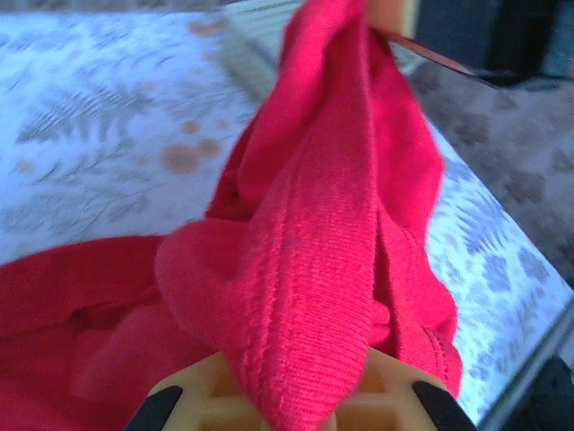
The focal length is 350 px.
(1) For this photo, is pixel <490, 209> or pixel <122, 208> closer to the camera?
Solution: pixel <122, 208>
(2) Say whether pixel <407, 144> sits closer to the lens than pixel <3, 217> does. (yes/no)
Solution: yes
(3) Who is nearer to the camera, pixel <32, 248> or pixel <444, 222>?
Solution: pixel <32, 248>
(4) How far from the camera would you say pixel <26, 170> is, in centimetres? Number only.
Solution: 34.9
